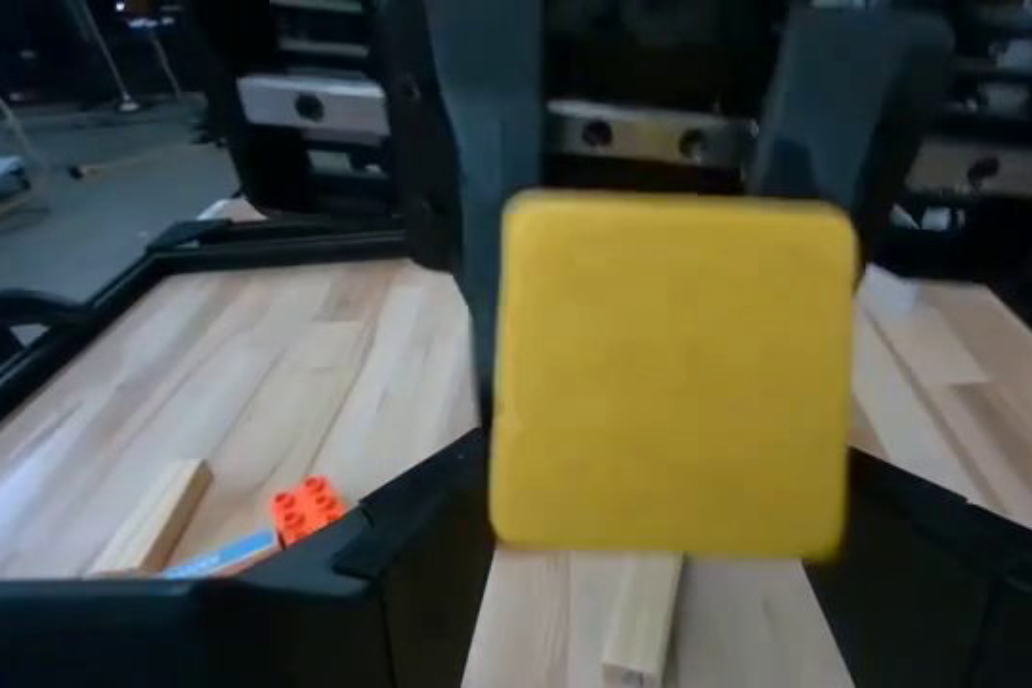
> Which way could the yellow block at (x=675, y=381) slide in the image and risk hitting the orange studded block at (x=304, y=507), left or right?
left
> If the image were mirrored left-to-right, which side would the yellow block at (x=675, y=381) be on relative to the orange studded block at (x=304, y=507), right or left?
left
